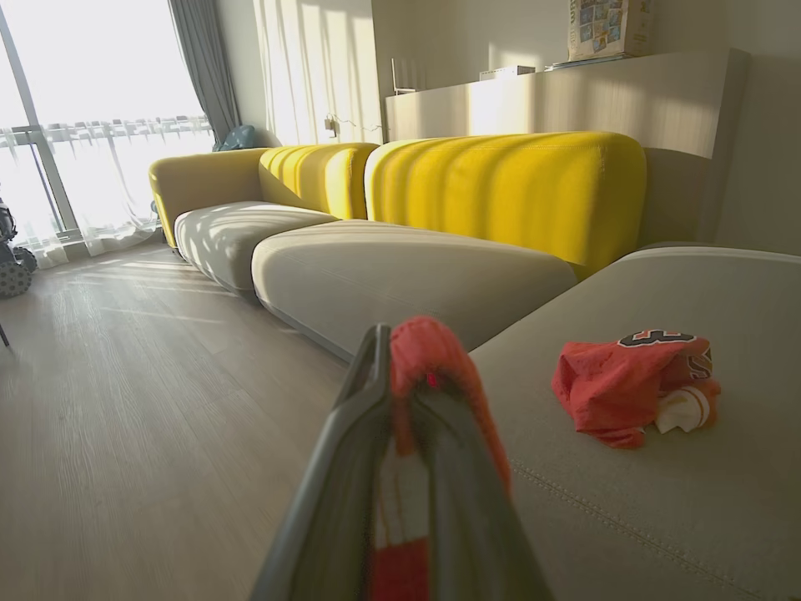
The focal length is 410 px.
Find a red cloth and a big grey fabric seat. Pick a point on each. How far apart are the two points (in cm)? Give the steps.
Red cloth: at (612, 381), depth ≈ 46.5 cm
Big grey fabric seat: at (352, 274), depth ≈ 118.7 cm
Difference across the image ≈ 42.4 cm
Depth difference = 118.7 - 46.5 = 72.2 cm
Distance = √(difference across the image² + depth difference²) = √(42.4² + 72.2²) = 83.7 cm
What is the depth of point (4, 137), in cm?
267.2
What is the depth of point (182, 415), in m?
1.18
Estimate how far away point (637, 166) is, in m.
1.17
